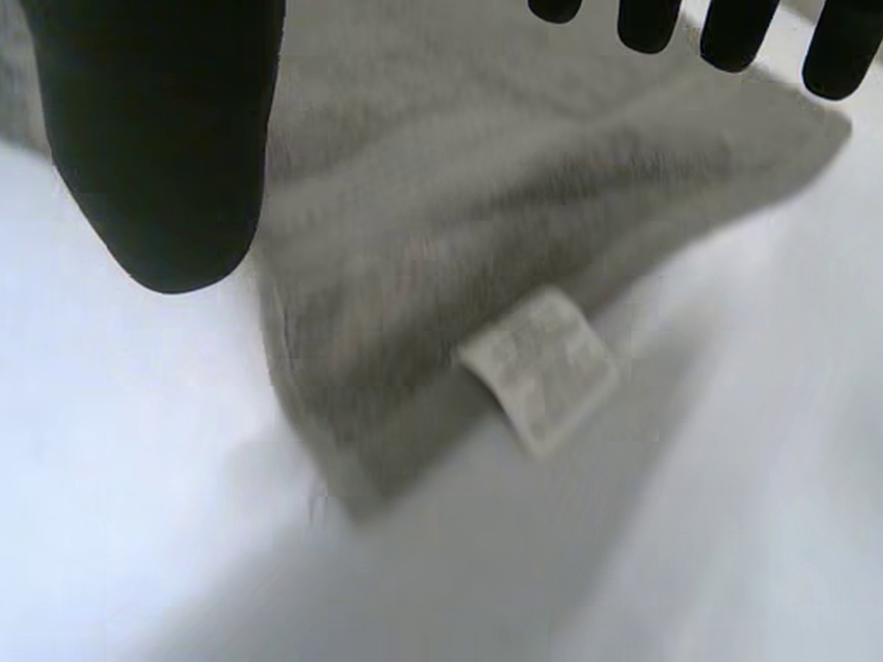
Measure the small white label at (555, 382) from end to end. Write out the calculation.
Actual size ~ 4.1 cm
Edge pixels: (506, 318), (583, 419)
Apparent size = sqrt((583 - 506)**2 + (419 - 318)**2) = 127 px
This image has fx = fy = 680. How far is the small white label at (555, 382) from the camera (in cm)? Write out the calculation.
Distance from the camera = focal length * actual size / apparent size = 680 * 4.1 / 127 = 22.0 cm
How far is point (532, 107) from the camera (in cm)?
31.0
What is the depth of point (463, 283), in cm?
22.9
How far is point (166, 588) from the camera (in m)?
0.148
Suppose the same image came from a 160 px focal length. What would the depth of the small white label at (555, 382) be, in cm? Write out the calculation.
Distance from the camera = focal length * actual size / apparent size = 160 * 4.1 / 127 = 5.2 cm
